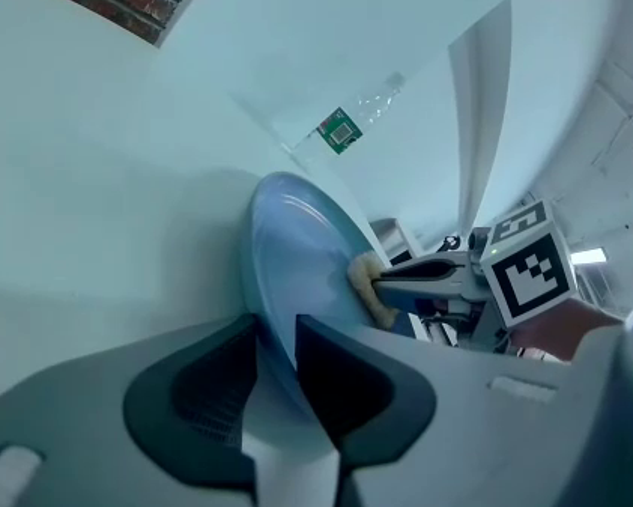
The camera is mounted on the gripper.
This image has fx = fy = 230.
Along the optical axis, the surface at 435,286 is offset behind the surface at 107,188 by 13.1 cm.
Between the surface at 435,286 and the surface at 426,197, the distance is 169.0 cm.
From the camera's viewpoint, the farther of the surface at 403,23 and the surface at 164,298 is the surface at 403,23.
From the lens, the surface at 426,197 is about 167.5 cm away.
